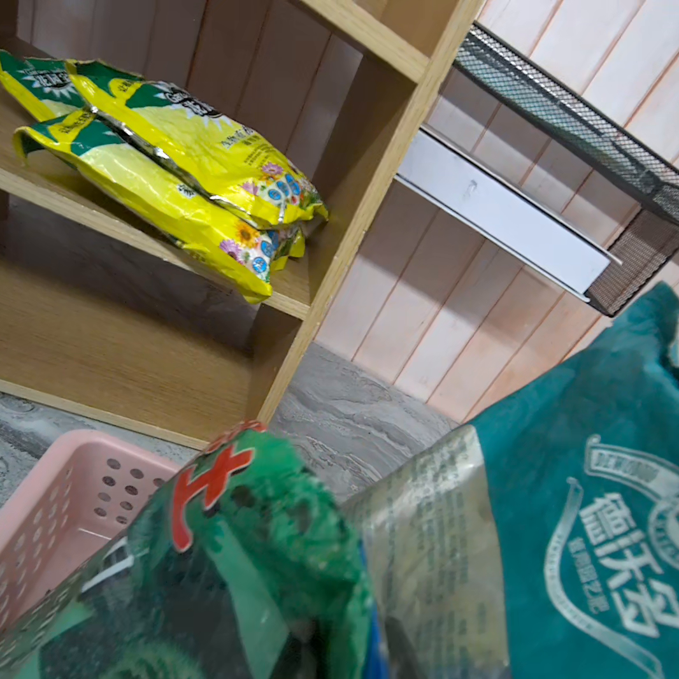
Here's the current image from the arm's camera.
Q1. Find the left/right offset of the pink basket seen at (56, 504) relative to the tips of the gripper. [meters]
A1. 0.165 meters to the left.

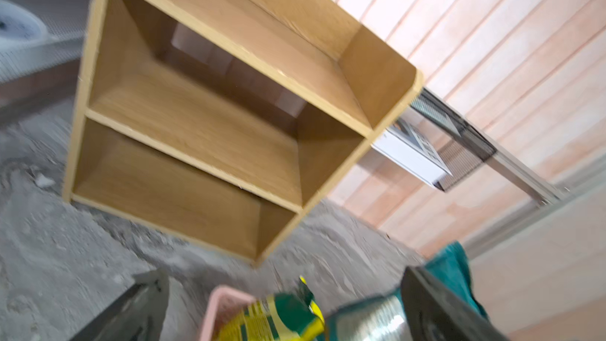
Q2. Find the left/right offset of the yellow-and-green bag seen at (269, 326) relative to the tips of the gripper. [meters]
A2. 0.017 meters to the left.

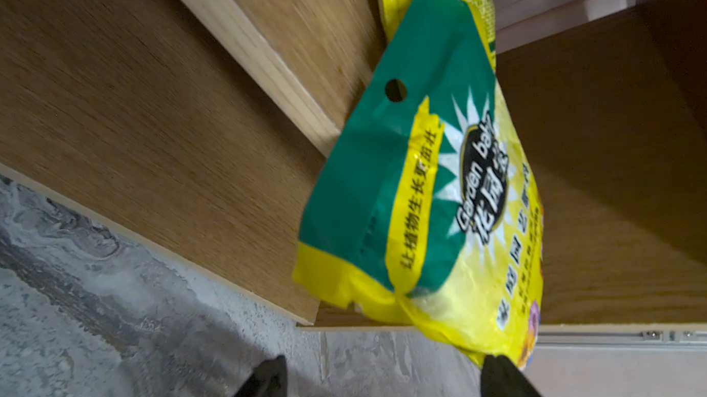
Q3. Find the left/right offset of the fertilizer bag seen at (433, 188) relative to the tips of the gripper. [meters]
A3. 0.015 meters to the right.

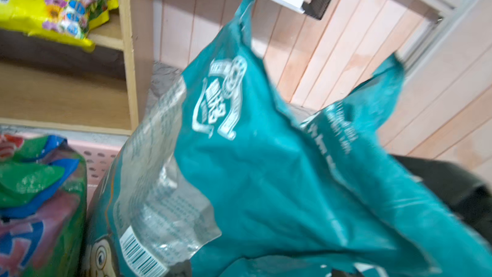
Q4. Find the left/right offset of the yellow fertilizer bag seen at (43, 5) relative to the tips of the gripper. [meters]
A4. 0.223 meters to the left.

